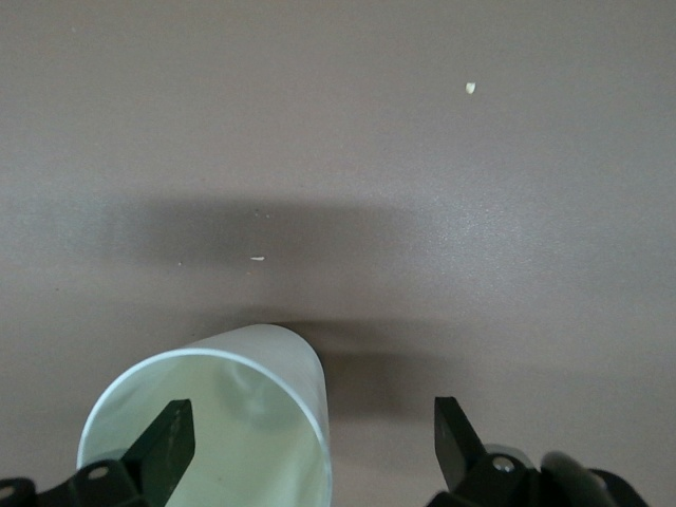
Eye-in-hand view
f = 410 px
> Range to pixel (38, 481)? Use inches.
Estimated at 8.2 in.
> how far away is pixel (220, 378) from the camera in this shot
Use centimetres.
19.9 cm.
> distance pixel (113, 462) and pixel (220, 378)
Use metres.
I'd say 0.091 m.
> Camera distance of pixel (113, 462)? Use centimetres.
It's roughly 10.8 cm from the lens.
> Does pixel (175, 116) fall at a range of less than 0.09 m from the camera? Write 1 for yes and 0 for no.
0
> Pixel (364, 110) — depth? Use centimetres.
Its depth is about 18.9 cm.
